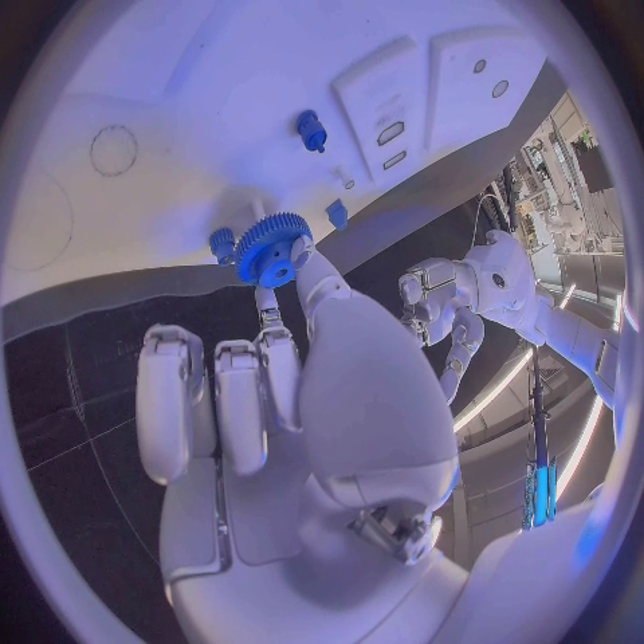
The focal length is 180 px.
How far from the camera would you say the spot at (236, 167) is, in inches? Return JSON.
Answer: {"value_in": 3.5}
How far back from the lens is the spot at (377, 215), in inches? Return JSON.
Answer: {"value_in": 10.9}
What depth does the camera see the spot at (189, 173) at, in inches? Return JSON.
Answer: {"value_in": 2.9}
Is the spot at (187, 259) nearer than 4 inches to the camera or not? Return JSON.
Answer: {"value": false}
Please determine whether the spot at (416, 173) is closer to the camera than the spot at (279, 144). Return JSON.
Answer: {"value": false}
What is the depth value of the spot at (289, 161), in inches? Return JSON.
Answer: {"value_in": 4.2}
